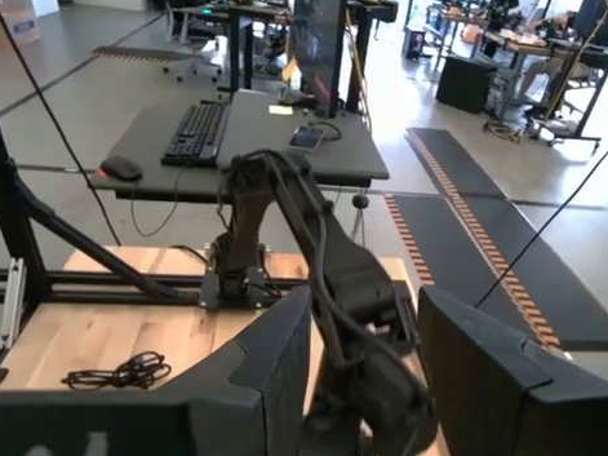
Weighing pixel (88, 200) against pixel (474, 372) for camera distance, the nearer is pixel (474, 372).
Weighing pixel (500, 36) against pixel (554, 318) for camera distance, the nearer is pixel (554, 318).
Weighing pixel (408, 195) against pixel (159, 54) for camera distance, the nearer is pixel (408, 195).
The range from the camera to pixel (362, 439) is 41 cm.
